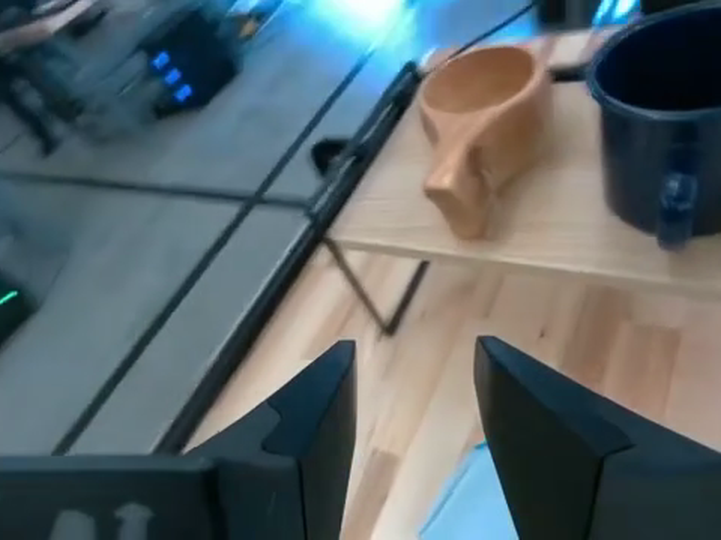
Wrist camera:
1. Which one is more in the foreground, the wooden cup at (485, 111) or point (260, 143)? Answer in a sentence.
The wooden cup at (485, 111) is closest.
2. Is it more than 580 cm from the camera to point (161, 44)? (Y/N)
N
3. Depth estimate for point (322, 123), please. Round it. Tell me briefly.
Somewhere near 247 cm.
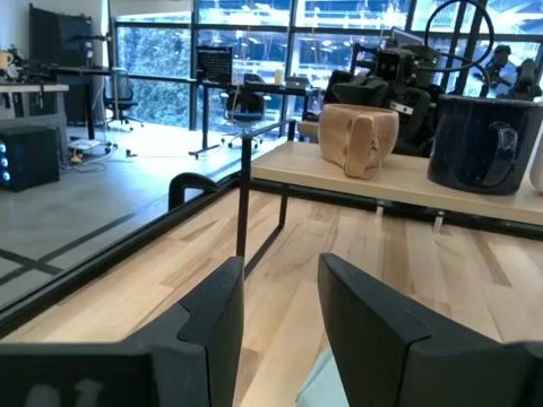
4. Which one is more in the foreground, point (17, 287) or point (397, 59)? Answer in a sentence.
Point (397, 59) is closest.
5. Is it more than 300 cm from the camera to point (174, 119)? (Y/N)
Y
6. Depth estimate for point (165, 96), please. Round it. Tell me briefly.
Somewhere near 469 cm.
